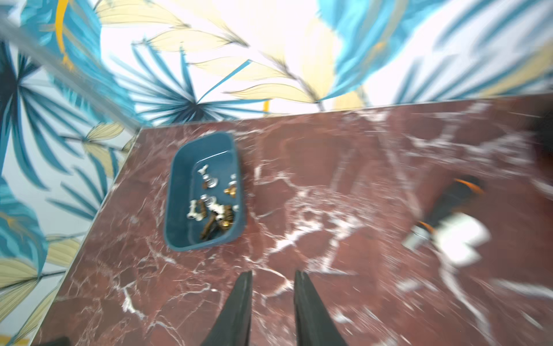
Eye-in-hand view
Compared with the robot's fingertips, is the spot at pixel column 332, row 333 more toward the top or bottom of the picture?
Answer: Bottom
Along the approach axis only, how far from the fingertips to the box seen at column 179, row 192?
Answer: 32.4 cm
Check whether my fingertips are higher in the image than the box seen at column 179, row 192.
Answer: No
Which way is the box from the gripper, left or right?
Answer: Left
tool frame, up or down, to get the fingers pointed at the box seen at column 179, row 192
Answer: Down
